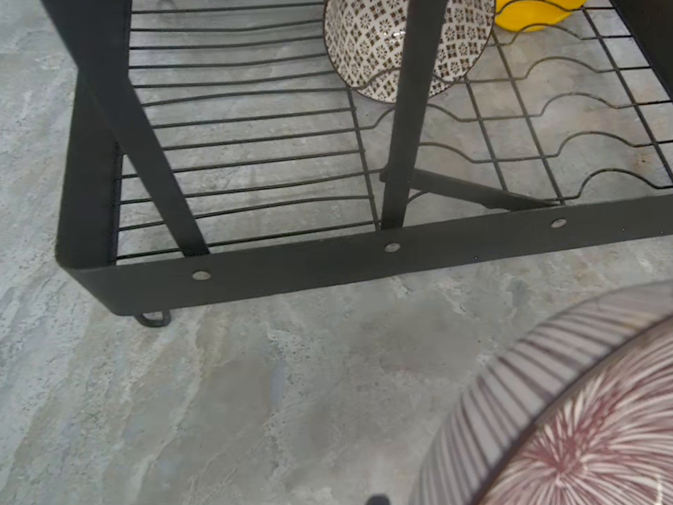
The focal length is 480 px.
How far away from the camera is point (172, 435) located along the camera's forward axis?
0.885 feet

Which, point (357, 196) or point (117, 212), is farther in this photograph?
point (357, 196)

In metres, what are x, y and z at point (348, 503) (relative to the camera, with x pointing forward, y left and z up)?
(0.250, -0.008, -0.121)

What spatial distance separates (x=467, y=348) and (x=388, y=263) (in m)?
0.072

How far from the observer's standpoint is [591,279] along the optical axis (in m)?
0.300

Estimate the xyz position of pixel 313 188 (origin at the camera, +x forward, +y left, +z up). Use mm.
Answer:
(335, 13, 41)

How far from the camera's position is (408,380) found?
0.277 metres

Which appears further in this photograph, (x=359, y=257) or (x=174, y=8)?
(x=174, y=8)

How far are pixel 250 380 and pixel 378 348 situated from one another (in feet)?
0.243

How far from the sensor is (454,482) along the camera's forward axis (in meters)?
0.068

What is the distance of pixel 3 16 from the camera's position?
414 mm

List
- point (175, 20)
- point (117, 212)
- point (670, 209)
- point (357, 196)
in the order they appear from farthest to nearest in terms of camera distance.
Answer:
point (175, 20) > point (357, 196) > point (117, 212) > point (670, 209)

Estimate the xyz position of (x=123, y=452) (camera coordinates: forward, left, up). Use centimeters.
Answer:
(26.7, 10.6, -9.6)

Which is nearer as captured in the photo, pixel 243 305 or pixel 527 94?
pixel 243 305

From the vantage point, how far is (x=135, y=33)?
1.321 feet

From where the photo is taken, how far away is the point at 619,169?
33.0 cm

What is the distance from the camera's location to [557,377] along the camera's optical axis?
0.065m

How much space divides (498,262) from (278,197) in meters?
0.154

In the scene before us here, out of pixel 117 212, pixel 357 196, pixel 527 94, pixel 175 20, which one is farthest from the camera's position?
pixel 175 20

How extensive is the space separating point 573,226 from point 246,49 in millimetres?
281

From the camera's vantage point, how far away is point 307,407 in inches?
10.74

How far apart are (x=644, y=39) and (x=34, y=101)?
1.539 feet
